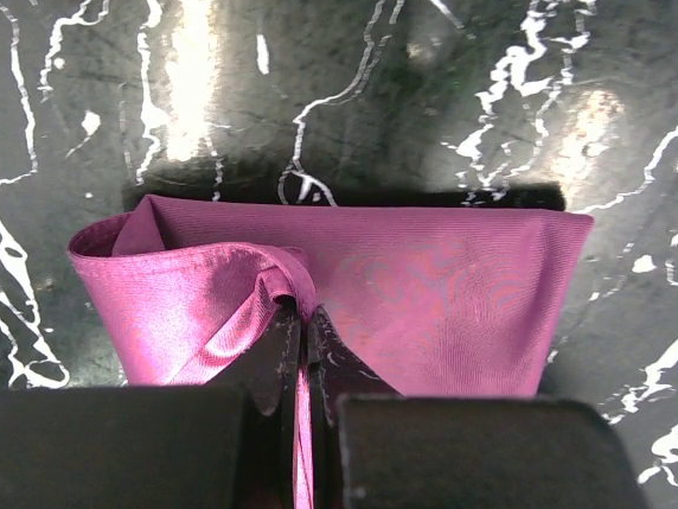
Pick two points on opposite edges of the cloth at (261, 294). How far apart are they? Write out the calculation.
Real size ≈ 16.0 cm
Endpoints: (86, 289), (560, 305)
Size in pixels = √((560 - 86)² + (305 - 289)²) = 474 px
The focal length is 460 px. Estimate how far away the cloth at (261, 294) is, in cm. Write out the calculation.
Distance from the camera = focal length × real size / size in pixels = 460 × 16.0 / 474 = 15.5 cm
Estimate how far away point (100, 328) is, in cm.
19.0
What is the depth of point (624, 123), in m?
0.13
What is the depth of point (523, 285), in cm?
15.9
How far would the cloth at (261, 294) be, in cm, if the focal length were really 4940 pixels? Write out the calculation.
Distance from the camera = focal length × real size / size in pixels = 4940 × 16.0 / 474 = 166.8 cm
